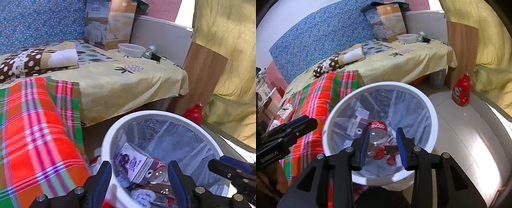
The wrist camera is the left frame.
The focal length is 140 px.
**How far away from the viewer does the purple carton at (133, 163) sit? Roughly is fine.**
Roughly 21 centimetres.

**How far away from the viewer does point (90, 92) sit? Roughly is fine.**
Roughly 53 centimetres.

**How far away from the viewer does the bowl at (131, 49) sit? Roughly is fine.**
Roughly 99 centimetres.

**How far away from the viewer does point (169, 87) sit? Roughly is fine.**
Roughly 84 centimetres.

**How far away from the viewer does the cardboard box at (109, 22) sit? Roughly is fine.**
Roughly 96 centimetres.

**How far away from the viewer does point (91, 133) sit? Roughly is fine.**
Roughly 64 centimetres.

